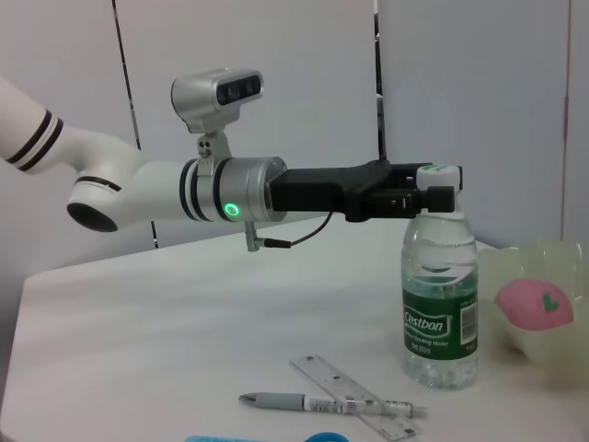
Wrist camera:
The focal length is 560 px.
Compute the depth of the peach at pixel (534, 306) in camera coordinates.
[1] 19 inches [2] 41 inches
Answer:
1
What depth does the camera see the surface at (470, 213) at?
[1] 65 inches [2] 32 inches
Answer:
2
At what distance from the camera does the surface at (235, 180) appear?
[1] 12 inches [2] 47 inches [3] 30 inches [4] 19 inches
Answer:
4
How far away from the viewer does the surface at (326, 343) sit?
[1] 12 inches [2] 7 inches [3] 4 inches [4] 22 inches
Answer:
4
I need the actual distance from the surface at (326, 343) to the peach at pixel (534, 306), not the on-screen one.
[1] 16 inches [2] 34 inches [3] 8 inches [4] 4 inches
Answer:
3
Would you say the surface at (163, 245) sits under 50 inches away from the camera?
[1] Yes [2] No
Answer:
1
